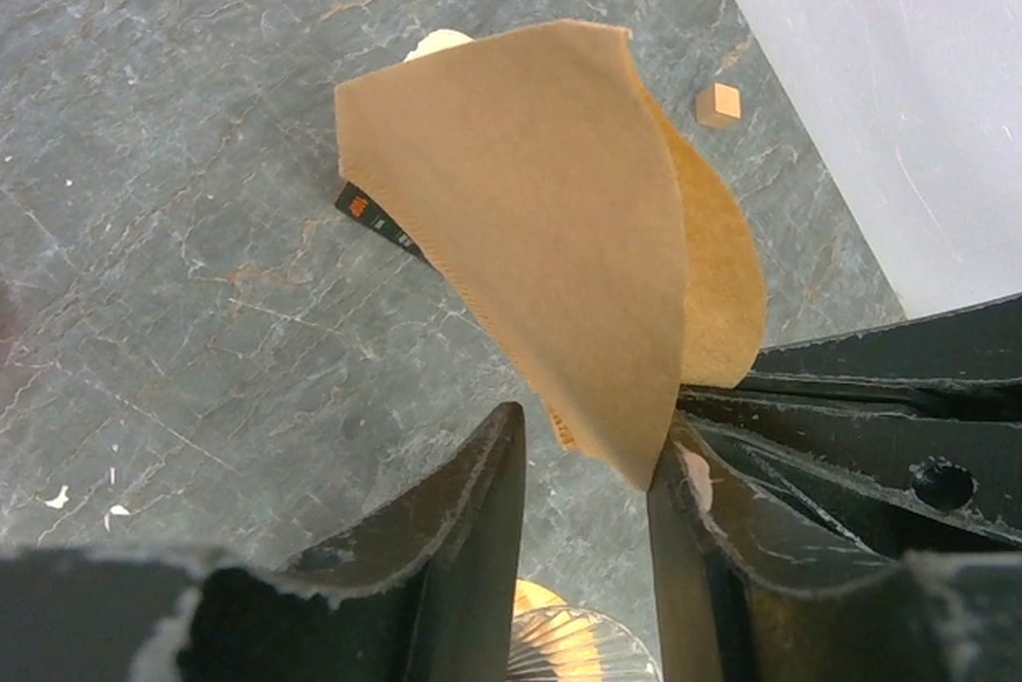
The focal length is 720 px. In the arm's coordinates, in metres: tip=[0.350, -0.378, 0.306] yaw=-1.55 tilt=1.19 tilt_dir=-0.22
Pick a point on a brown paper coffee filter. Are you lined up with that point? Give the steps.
Brown paper coffee filter: pixel (515, 148)
Where the gripper would land if lowered vertically: (582, 418)
Gap right in the image ≈ -0.031 m
Gap up in the image ≈ 0.038 m
Image right, in the arm's axes = (cos(yaw), sin(yaw)) = (cos(-1.55), sin(-1.55)) = (0.021, -1.000)
Image up, in the arm's axes = (-sin(yaw), cos(yaw)) = (1.000, 0.021)
Move = gap right × image right + gap up × image up = -0.031 × (0.021, -1.000) + 0.038 × (1.000, 0.021) = (0.037, 0.032) m
Target = tip + move = (0.350, -0.378) + (0.037, 0.032) = (0.387, -0.346) m
Length of the move = √(0.037² + 0.032²) = 0.049 m
Lined up (within 0.02 m)? 0.049 ≥ 0.02, so no
